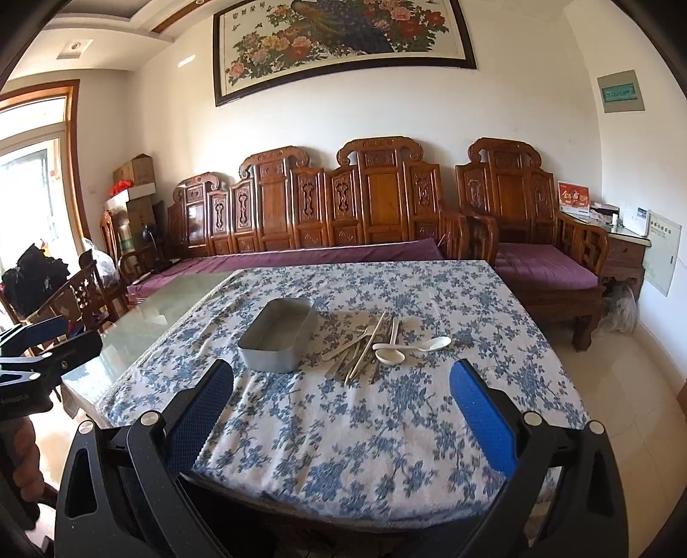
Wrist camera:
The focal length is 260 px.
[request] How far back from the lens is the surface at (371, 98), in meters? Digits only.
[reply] 1.319
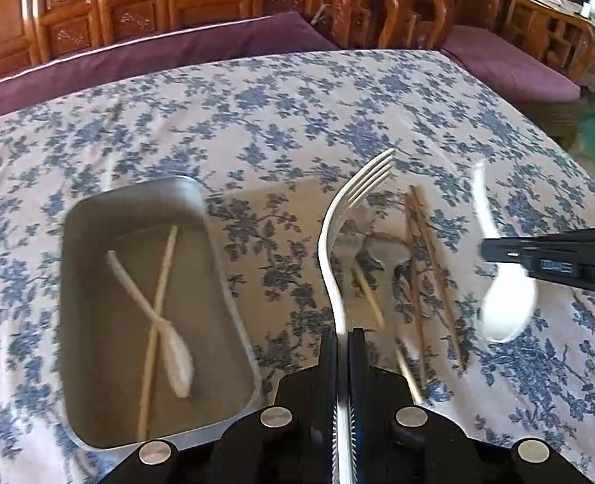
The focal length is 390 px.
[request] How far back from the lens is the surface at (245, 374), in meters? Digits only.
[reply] 0.264
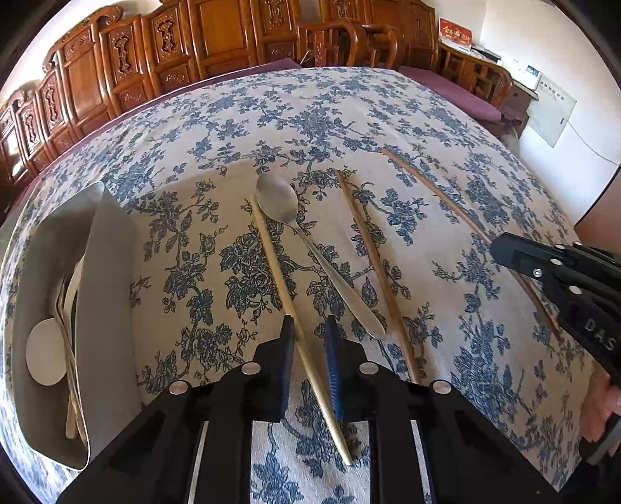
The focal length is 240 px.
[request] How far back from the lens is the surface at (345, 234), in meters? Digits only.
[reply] 0.167
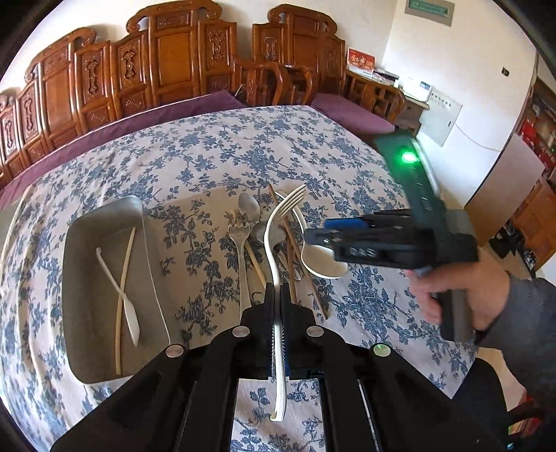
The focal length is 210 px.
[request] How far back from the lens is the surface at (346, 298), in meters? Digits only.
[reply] 0.239
